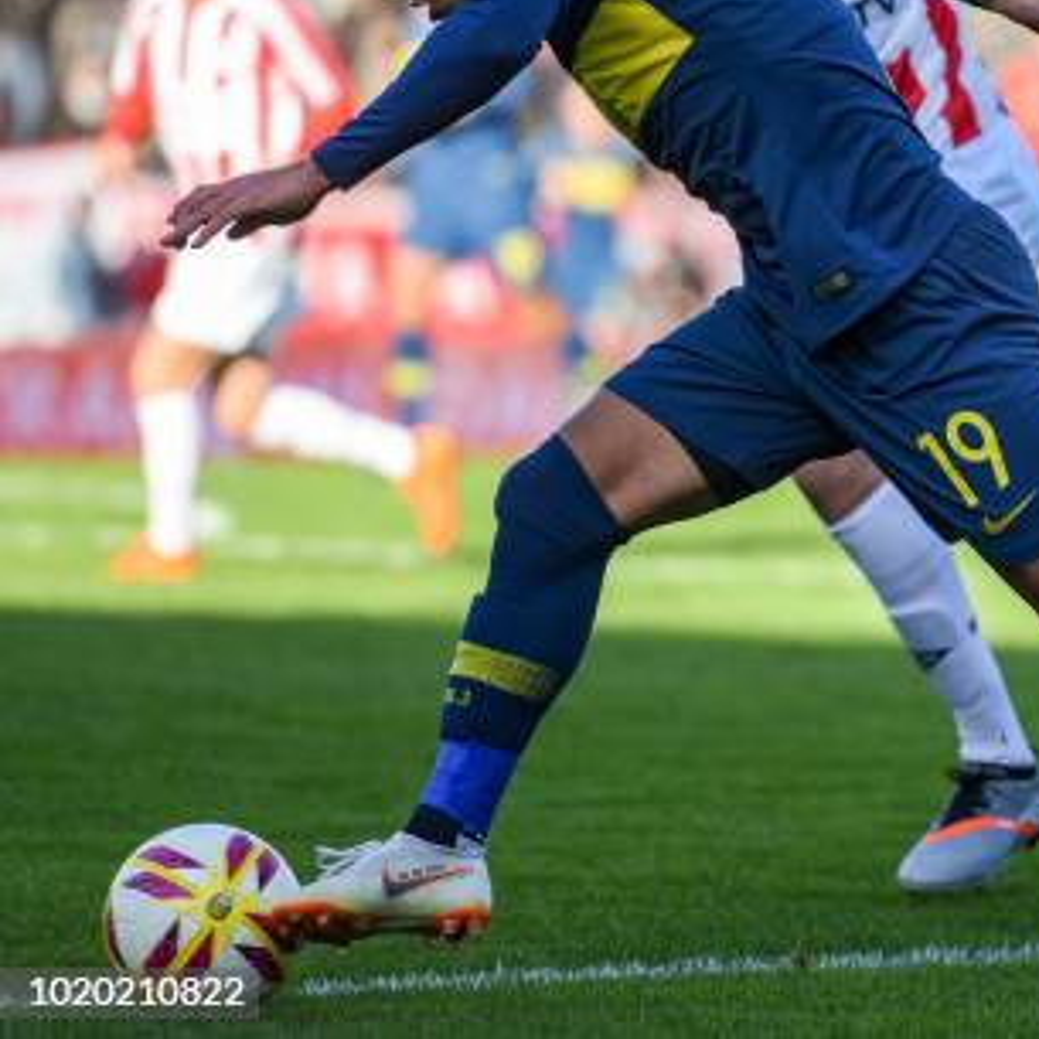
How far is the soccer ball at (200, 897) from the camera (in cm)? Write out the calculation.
Edges: (107, 886), (297, 886)
Real size: about 28.7 cm
Size in pixels = 297 - 107 = 190 px
Focal length: about 7510 px
Depth = focal length * real size / size in pixels = 7510 * 28.7 / 190 = 1134.4 cm
